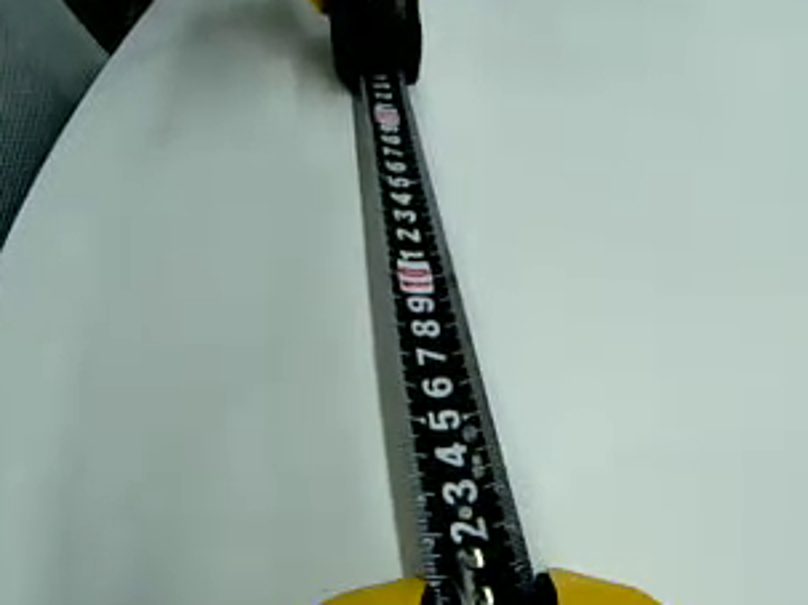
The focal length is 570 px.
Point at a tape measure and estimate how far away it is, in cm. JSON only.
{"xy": [473, 558], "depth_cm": 11.2}
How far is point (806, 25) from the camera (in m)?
0.378
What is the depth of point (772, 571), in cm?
12.5
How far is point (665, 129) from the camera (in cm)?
25.2
